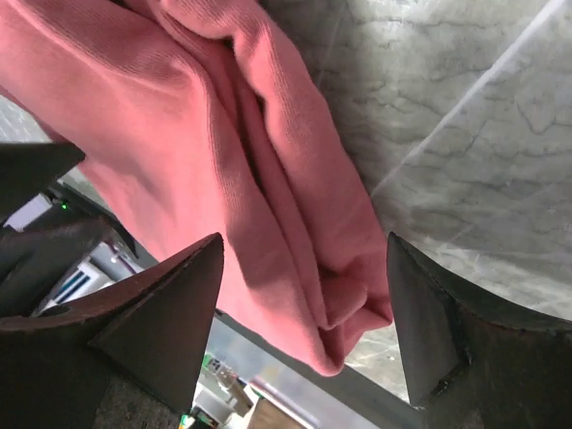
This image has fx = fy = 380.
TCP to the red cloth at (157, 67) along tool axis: 2.2 cm
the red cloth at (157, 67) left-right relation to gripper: Left
